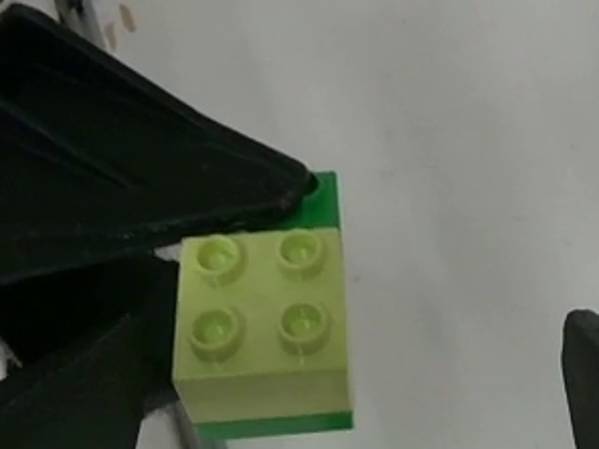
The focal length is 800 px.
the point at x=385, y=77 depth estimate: 19 inches.
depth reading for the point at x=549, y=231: 16 inches.
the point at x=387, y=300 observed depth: 17 inches.
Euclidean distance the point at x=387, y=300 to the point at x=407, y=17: 7 inches.
